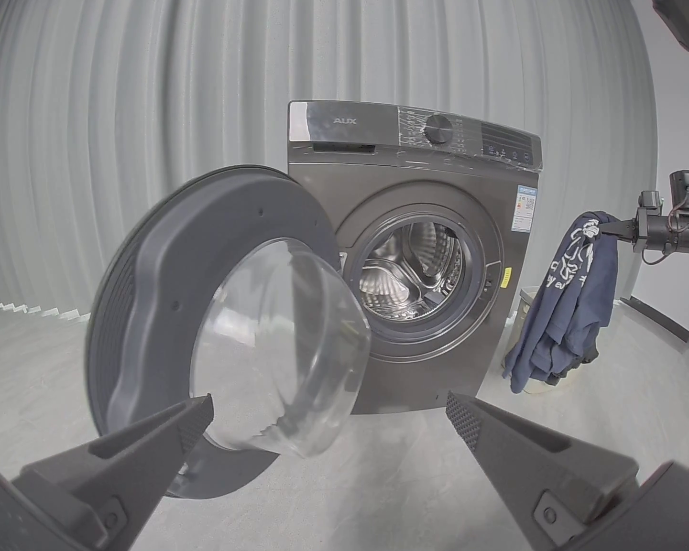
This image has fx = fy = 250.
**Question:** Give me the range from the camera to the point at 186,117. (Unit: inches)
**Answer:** Approximately 30.0 in.

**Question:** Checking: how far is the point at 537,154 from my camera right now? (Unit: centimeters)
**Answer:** The point at 537,154 sits about 47.1 cm away.

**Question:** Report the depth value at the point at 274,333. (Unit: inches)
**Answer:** About 9.3 in.

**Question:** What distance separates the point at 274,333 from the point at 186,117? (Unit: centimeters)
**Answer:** Around 102.5 cm, point to point.

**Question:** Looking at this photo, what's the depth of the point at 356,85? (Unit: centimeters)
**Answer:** Depth: 84.1 cm.

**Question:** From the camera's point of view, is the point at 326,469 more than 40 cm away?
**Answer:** yes

